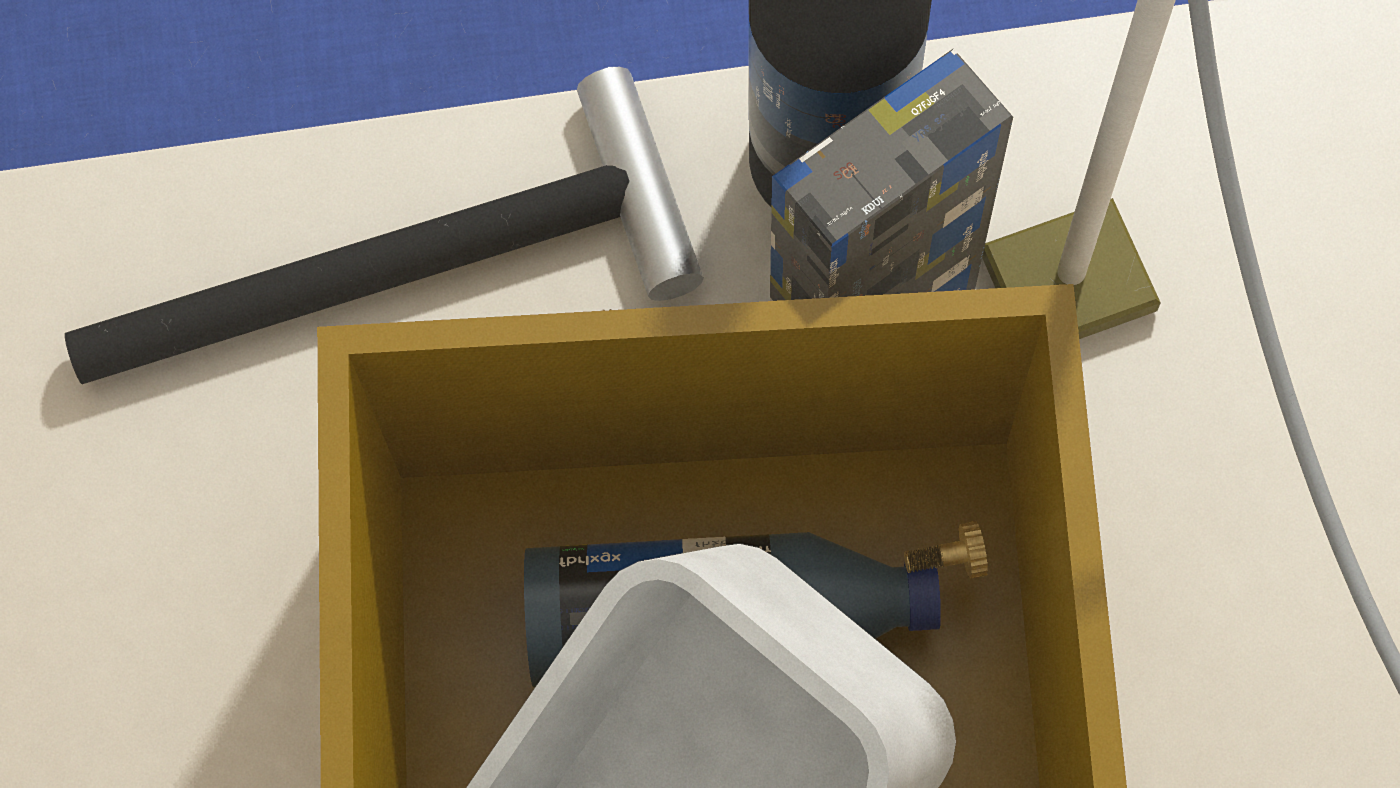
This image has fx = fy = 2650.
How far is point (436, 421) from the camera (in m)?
1.132
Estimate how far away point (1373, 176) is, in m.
1.248
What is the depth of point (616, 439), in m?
1.169
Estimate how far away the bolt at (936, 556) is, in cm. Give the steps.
Actual size ≈ 3.5 cm
Opposite edges: (905, 563), (984, 547)
Size in pixels = √((984 - 905)² + (563 - 547)²) = 81 px
Depth = focal length · actual size / size in pixels = 2650 · 3.5 / 81 = 114.5 cm
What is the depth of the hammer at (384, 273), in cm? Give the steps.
Actual size ≈ 28.5 cm
Opposite edges: (80, 382), (666, 173)
Size in pixels = √((666 - 80)² + (382 - 173)²) = 622 px
Depth = focal length · actual size / size in pixels = 2650 · 28.5 / 622 = 121.4 cm
